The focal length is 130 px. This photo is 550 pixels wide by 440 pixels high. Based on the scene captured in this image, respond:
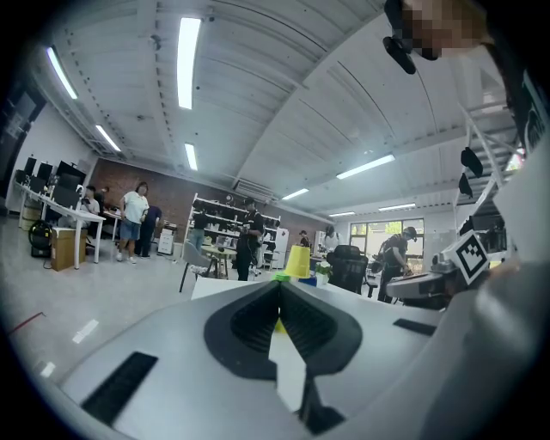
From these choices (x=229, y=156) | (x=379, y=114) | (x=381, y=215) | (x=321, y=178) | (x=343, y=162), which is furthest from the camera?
(x=381, y=215)

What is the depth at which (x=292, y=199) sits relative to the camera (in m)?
5.235

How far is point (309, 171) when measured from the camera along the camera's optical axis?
3.215 meters

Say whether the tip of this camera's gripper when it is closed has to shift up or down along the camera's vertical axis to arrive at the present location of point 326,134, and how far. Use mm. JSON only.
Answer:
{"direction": "up", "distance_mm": 1545}

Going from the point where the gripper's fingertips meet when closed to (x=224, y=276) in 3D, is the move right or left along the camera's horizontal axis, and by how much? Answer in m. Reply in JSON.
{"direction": "left", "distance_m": 0.888}

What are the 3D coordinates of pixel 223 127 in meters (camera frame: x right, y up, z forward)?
(-1.022, 1.755, 2.077)

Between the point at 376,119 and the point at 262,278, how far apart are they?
13.278 ft

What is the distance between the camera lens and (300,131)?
79.07 inches

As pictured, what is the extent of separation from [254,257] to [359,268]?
160.4cm

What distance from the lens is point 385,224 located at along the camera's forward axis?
394.5 cm

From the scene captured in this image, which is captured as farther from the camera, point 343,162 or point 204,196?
point 204,196

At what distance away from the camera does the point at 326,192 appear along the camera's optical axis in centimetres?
418.9

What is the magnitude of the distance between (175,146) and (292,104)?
3.123 m

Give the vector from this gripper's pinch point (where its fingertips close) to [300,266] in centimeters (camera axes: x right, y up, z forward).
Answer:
(5.0, -6.6, 20.4)

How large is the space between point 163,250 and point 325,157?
4.845m

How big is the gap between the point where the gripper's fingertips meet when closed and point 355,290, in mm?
1660

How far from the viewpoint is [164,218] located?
11.292 feet

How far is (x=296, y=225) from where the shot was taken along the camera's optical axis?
5.195m

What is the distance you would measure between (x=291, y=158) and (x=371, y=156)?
5.689ft

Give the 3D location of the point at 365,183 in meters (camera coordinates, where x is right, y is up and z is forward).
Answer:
(2.447, 0.998, 3.140)

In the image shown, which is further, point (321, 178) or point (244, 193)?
point (244, 193)

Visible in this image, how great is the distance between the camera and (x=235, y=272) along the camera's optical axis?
3.233 meters

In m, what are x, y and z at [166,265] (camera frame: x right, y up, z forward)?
(-2.518, -1.040, 2.328)

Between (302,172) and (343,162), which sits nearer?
(343,162)

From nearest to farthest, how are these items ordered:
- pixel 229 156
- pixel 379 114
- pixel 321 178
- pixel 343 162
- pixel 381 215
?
pixel 379 114, pixel 343 162, pixel 229 156, pixel 321 178, pixel 381 215

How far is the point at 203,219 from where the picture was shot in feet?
9.673

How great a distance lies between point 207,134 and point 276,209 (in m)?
3.390
